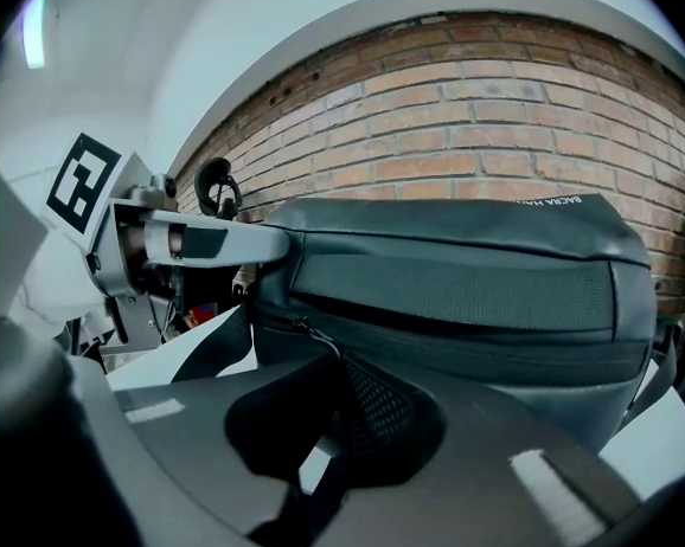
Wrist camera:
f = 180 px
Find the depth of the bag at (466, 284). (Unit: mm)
Around 93 mm.
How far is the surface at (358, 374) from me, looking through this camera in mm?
Around 86 mm.
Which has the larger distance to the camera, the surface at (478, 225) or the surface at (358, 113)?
The surface at (358, 113).
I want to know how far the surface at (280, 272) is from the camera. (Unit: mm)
Around 138 mm.
